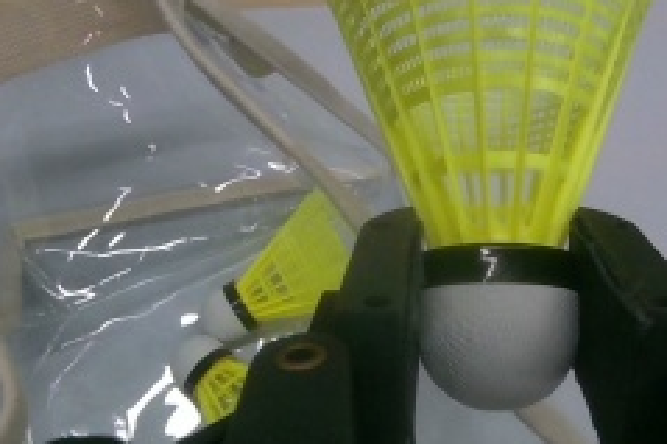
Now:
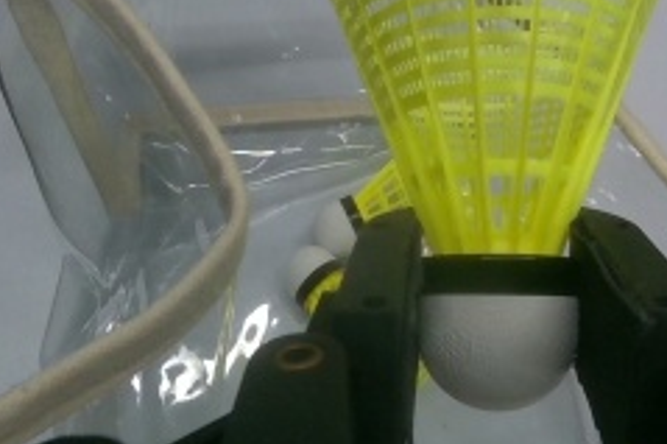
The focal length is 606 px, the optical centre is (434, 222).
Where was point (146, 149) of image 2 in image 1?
[30, 258]
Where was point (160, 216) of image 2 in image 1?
[44, 323]
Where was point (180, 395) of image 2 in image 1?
out of view
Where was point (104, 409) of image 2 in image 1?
out of view
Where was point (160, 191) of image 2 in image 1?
[43, 298]
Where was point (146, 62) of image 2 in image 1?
out of view
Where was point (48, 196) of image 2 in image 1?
out of view
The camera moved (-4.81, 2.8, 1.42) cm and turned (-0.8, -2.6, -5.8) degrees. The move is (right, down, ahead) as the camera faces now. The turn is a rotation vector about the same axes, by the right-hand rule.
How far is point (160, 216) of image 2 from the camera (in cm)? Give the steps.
Match in image 1: (44, 323)
Lens distortion: small
With the camera's turn undone = (44, 323) rotated by (0.8, 2.6, 5.8) degrees = (75, 274)
Shift in x = 75 - 160 = -85 px
Pixels from centre = 75 - 434 = -359 px
Depth = (focal length * move right - pixels from centre * move ahead) / shift = (606 * (-4.81) - (-359) * 1.42) / (-85) = (-2914.86 - (-509.78)) / (-85) = -2405.08 / (-85) = 28.3 cm
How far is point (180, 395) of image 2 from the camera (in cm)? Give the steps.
Match in image 1: out of view, so can't triangulate
Estimated depth ~ 25.6 cm
